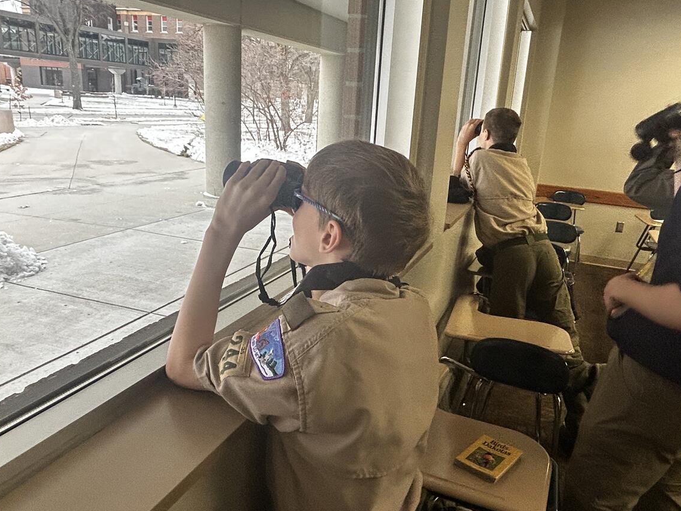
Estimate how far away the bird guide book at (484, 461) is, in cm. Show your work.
Opposite edges: (455, 461), (522, 452)
True size ≈ 16.2 cm
Apparent size = √((522 - 455)² + (461 - 452)²) = 68 px
Focal length ≈ 550 px
Depth = focal length · true size / apparent size = 550 · 16.2 / 68 = 131.0 cm
